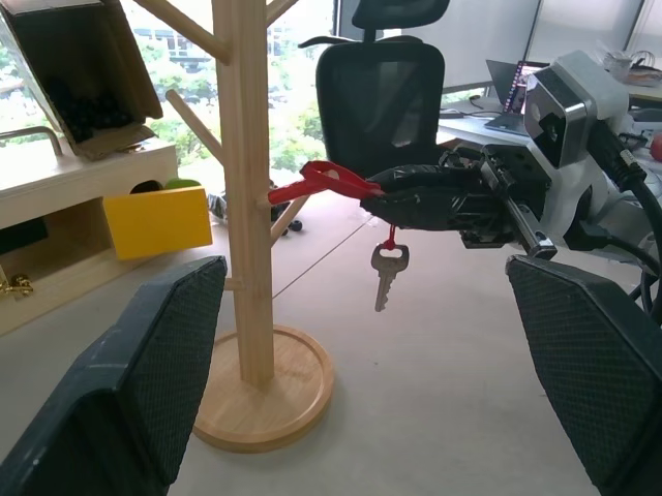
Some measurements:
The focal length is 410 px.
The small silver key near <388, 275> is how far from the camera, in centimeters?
around 28.0 cm
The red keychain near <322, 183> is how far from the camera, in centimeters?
around 21.1 cm
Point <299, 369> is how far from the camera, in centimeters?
around 34.2 cm
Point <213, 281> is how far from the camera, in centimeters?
around 9.3 cm
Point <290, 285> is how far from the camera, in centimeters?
around 46.6 cm
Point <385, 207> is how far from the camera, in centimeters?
around 22.0 cm
